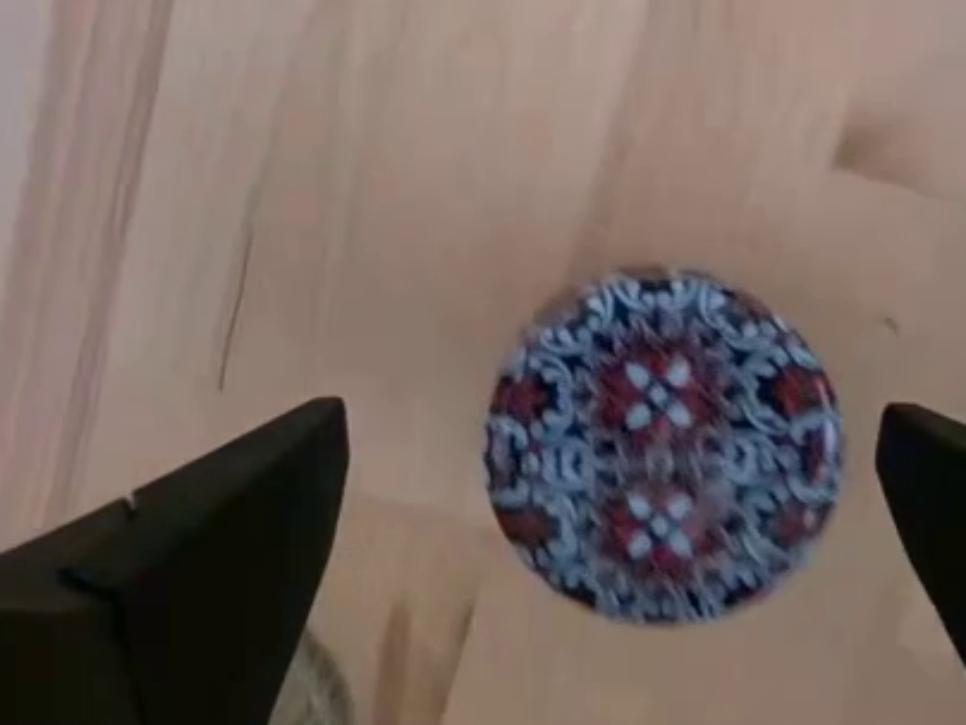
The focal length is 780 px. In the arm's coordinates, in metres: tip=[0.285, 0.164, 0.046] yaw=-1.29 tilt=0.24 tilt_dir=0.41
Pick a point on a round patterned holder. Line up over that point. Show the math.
Round patterned holder: at (665, 441)
Spot straight below the gripper: (618, 409)
Error right in the picture ≈ 0.008 m
Error up in the picture ≈ -0.005 m
Picture right, in the arm's axes = (cos(yaw), sin(yaw)) = (cos(-1.29), sin(-1.29)) = (0.277, -0.961)
Picture up, in the arm's axes = (-sin(yaw), cos(yaw)) = (0.961, 0.277)
Move = error right × picture right + error up × picture up = 0.008 × (0.277, -0.961) + (-0.005) × (0.961, 0.277) = (-0.003, -0.009) m
Target = tip + move = (0.285, 0.164) + (-0.003, -0.009) = (0.282, 0.155) m
Length of the move = √((-0.003)² + (-0.009)²) = 0.009 m
Lined up before moving (within 0.02 m)? 0.009 < 0.02, so yes
